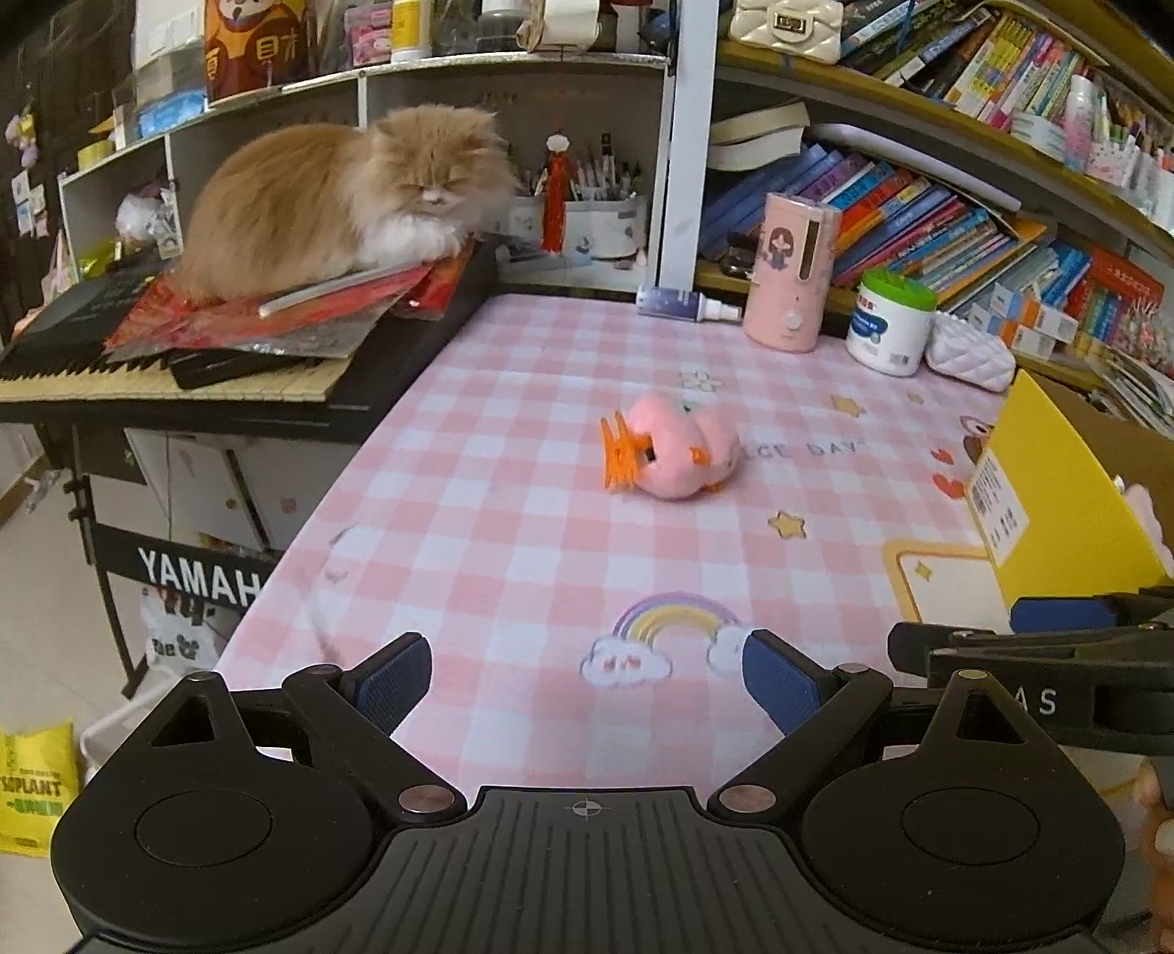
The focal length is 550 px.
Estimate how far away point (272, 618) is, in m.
0.25
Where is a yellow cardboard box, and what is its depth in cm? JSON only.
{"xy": [1054, 518], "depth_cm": 24.2}
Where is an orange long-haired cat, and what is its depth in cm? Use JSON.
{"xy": [320, 200], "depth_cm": 44.6}
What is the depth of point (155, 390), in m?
0.41
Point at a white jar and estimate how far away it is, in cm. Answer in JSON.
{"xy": [894, 310], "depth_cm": 48.0}
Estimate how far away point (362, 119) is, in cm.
53.5
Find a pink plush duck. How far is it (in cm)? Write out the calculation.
Position in the image: (670, 452)
Opposite edges: (659, 497), (676, 400)
Span in the image = √((676 − 659)² + (497 − 400)²) = 98 px
True span ≈ 5.9 cm
Distance from the camera = focal length × true span ÷ span in the image = 550 × 5.9 ÷ 98 = 33.1 cm
